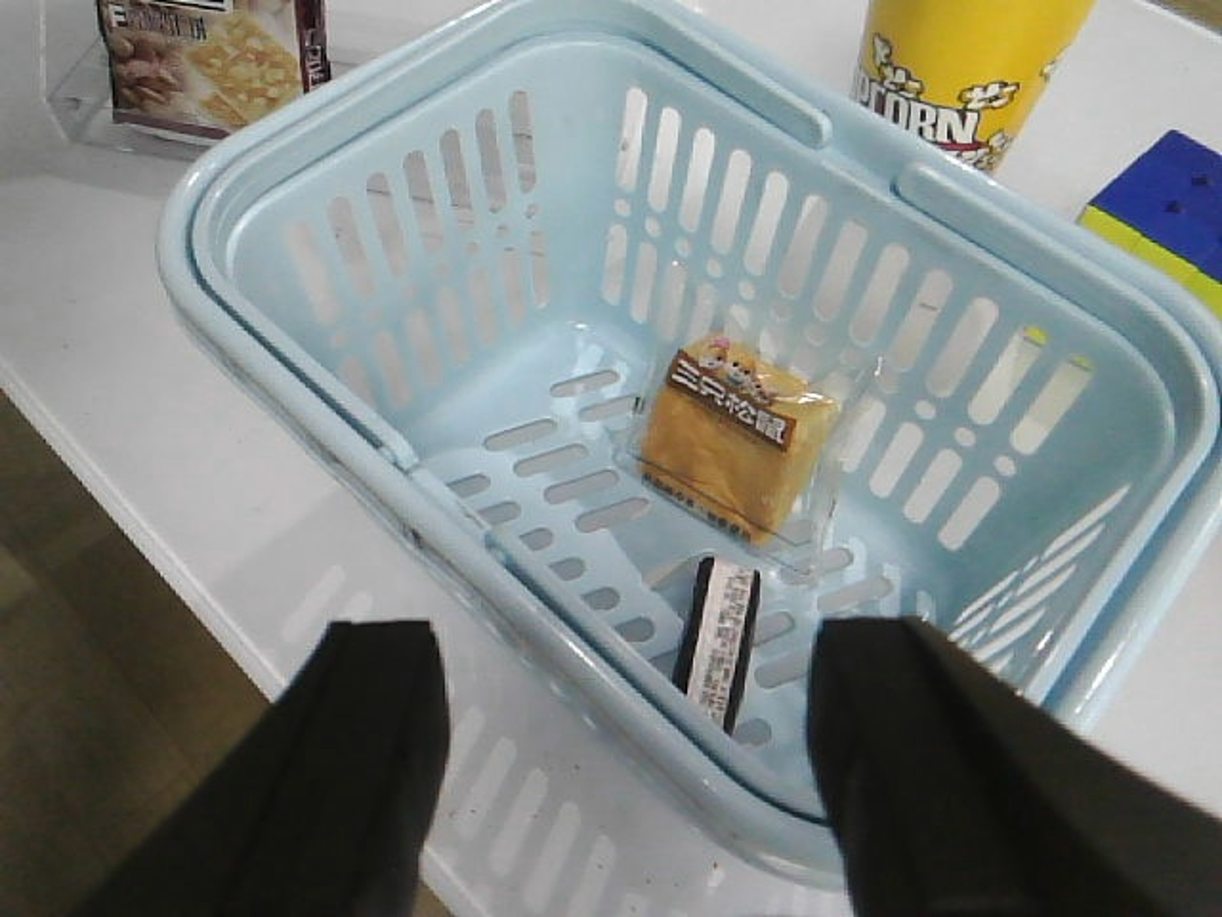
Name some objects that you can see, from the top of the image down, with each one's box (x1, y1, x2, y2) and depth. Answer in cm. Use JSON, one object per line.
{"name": "light blue plastic basket", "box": [158, 0, 1222, 869], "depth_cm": 43.2}
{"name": "brown snack package", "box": [97, 0, 330, 139], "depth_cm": 54.9}
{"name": "yellow popcorn cup", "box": [853, 0, 1094, 172], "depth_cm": 47.1}
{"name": "blue and yellow box", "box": [1079, 130, 1222, 317], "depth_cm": 46.7}
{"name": "brown snack package", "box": [640, 334, 840, 544], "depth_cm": 41.2}

